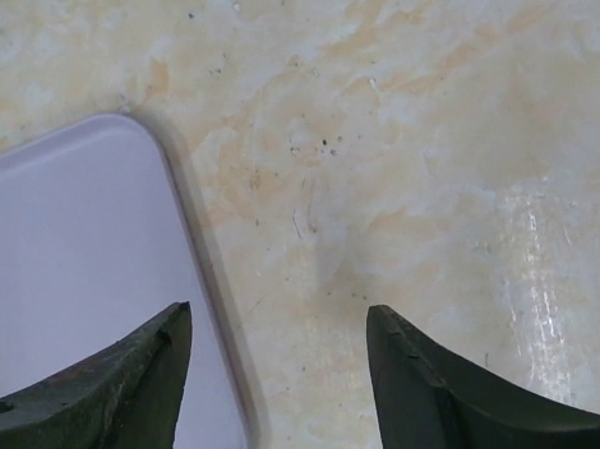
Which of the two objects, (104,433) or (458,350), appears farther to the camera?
(458,350)

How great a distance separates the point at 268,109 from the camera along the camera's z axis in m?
0.265

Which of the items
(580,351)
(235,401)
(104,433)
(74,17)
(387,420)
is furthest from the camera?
(74,17)

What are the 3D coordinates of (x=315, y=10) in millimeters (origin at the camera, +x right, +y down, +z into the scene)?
(8, -109, 260)

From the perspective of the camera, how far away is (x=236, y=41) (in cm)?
26.9

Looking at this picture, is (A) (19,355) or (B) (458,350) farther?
(A) (19,355)

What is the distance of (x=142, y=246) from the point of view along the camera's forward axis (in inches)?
10.98

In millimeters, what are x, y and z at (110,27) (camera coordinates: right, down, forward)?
(-107, -111, 284)

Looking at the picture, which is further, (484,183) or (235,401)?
(235,401)

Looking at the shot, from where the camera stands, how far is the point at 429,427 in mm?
85

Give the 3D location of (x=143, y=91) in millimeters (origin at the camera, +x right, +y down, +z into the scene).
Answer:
(-87, -74, 280)

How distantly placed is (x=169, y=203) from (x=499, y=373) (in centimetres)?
19.3

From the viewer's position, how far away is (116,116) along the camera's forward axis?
0.280 meters

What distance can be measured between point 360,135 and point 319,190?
3.4 cm

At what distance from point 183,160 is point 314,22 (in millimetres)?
100

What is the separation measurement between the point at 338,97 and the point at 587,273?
5.77 inches

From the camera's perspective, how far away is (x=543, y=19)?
0.238 metres

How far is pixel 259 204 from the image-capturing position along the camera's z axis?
10.49 inches

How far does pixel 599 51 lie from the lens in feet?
0.765

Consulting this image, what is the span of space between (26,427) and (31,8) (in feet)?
1.006

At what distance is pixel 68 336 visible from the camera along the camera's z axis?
289 millimetres

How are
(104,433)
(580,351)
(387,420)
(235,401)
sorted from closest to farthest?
(104,433), (387,420), (580,351), (235,401)
